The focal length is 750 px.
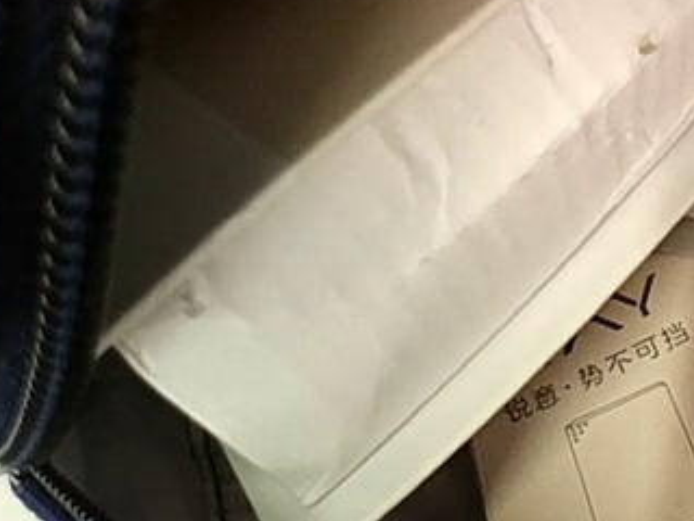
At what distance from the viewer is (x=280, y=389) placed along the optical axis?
0.250ft

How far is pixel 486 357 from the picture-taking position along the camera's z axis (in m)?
0.089

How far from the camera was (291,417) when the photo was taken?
7.9cm

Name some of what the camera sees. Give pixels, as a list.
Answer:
- zip (59,137)

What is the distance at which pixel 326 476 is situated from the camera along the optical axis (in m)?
0.087

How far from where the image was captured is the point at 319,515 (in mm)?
90
